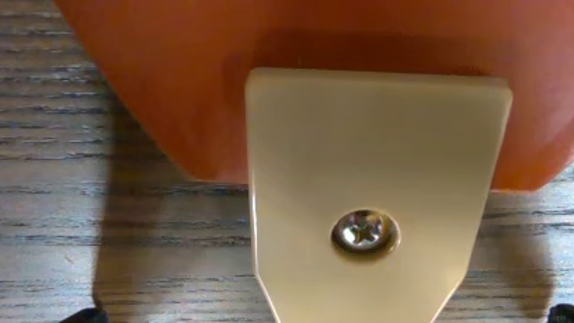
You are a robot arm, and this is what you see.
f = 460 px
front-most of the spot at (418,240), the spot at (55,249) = spot at (418,240)
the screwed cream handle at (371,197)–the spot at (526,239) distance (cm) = 4.3
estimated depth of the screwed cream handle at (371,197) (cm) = 6.3
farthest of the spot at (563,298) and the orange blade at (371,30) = spot at (563,298)
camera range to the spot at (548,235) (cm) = 8.4
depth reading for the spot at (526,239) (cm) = 8.5
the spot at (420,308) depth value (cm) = 7.1
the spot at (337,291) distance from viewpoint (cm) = 7.1
